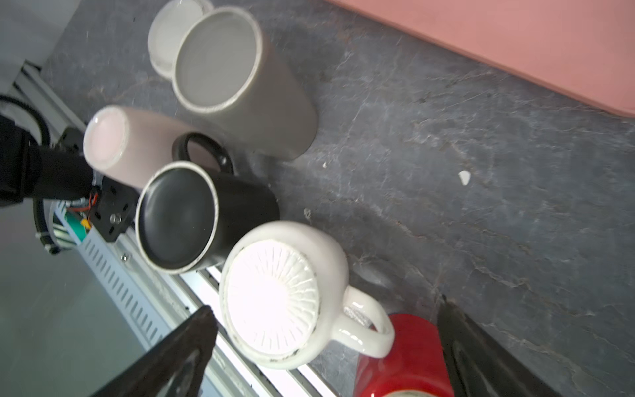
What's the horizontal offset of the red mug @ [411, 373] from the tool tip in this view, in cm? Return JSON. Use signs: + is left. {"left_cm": -5.1}
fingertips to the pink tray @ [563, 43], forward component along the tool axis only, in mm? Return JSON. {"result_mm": 169}
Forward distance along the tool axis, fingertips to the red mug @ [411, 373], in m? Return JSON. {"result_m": 0.010}
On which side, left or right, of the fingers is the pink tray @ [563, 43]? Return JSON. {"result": "right"}
